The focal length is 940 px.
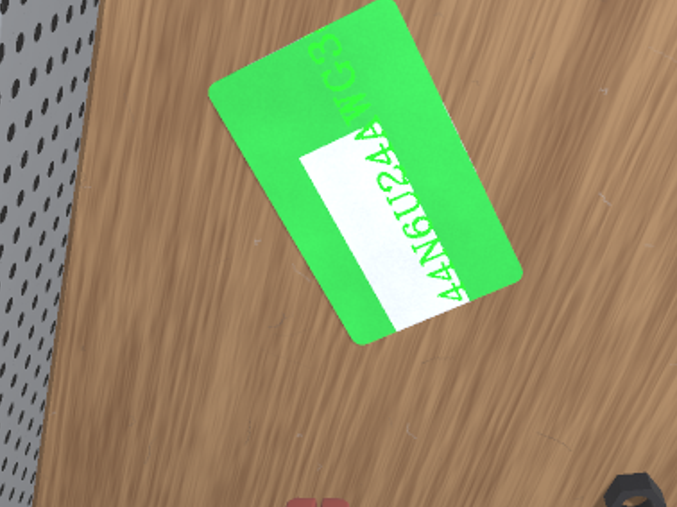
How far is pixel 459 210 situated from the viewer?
0.26 metres

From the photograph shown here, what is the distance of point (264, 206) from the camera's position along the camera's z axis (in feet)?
0.86

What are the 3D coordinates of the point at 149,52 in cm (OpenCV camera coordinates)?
(-4.8, -5.1, 24.7)

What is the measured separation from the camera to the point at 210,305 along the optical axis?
276 mm

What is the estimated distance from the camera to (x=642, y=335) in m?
0.27

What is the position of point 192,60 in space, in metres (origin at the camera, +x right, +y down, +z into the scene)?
(-0.037, -0.049, 0.247)

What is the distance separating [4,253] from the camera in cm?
65.9

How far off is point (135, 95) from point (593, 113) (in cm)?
11.9

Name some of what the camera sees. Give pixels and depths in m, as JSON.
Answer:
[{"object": "card", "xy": [368, 172], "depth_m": 0.254}]

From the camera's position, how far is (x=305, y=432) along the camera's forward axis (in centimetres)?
29.3

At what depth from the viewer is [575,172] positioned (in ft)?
0.82

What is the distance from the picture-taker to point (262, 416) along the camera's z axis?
0.956 feet
